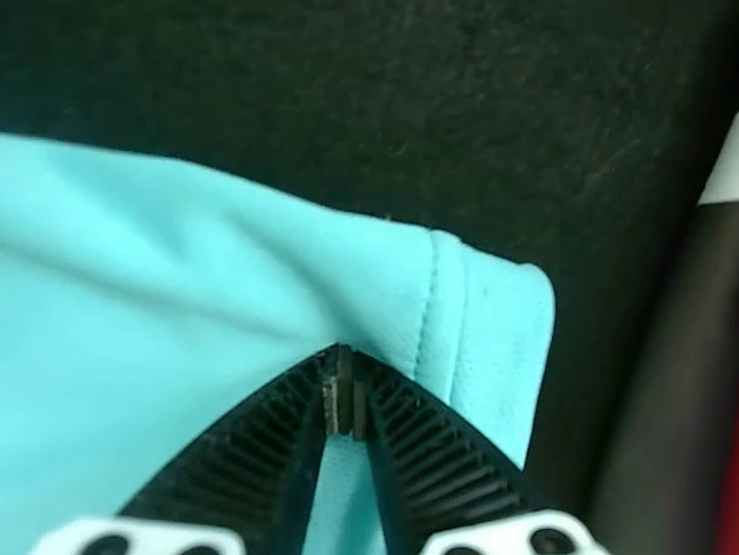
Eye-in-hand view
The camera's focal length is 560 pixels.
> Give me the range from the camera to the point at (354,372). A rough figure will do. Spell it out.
twelve centimetres
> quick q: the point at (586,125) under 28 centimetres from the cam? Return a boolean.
true
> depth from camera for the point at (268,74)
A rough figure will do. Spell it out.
twelve centimetres
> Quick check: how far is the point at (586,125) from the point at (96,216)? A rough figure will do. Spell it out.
eleven centimetres
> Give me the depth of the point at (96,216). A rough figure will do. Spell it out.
twelve centimetres
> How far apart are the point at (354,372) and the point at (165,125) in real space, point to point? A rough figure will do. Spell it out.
seven centimetres
